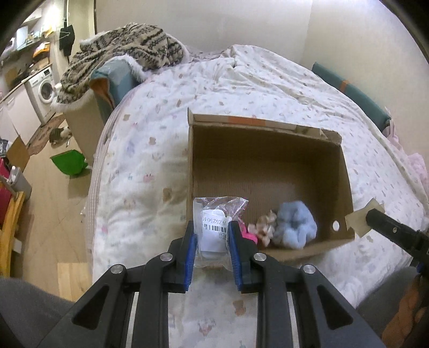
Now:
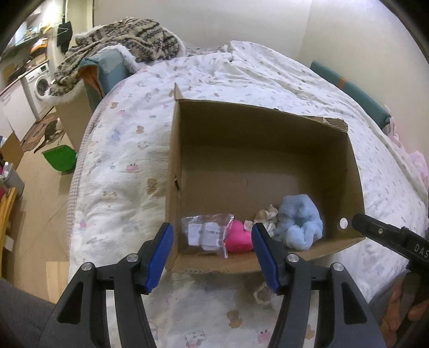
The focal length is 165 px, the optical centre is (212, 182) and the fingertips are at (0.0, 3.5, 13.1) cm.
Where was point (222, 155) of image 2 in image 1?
[229, 166]
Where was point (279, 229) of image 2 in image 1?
[277, 232]
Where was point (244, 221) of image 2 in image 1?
[248, 225]
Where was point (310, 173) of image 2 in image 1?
[307, 181]
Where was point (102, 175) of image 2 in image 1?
[121, 185]
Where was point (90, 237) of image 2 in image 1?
[114, 240]
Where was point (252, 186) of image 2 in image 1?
[255, 194]
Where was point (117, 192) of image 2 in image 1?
[136, 200]
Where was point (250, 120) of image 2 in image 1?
[253, 138]
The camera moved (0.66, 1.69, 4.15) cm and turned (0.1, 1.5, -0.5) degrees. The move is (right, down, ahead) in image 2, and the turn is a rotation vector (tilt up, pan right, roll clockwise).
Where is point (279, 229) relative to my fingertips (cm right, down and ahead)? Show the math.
Match in image 1: (277, 232)
Lens distortion: small
With the camera's turn undone = (277, 232) rotated by (-0.1, -1.5, 0.5) degrees = (272, 232)
Disparity in x = 272 − 279 = -7 px, too small to triangulate
Estimated depth ≈ 22.5 cm
Right of the camera ≈ 10.0 cm
Down from the camera ≈ 7.1 cm
From the fingertips = (right, down, depth) − fingertips = (10.0, 7.1, 22.5) − (0.0, 3.5, 13.1) = (10.0, 3.6, 9.4) cm
Would closing now pinch that exact spot? no
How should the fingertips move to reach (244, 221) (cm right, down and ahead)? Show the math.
Match in image 1: (248, 225)
Lens distortion: small
With the camera's turn undone = (248, 225) rotated by (-0.1, -1.5, 0.5) degrees = (243, 225)
Disparity in y = 225 − 221 = 4 px, too small to triangulate
Estimated depth ≈ 22.8 cm
Right of the camera ≈ 4.6 cm
Down from the camera ≈ 5.6 cm
From the fingertips = (right, down, depth) − fingertips = (4.6, 5.6, 22.8) − (0.0, 3.5, 13.1) = (4.6, 2.1, 9.7) cm
Would closing now pinch that exact spot? no
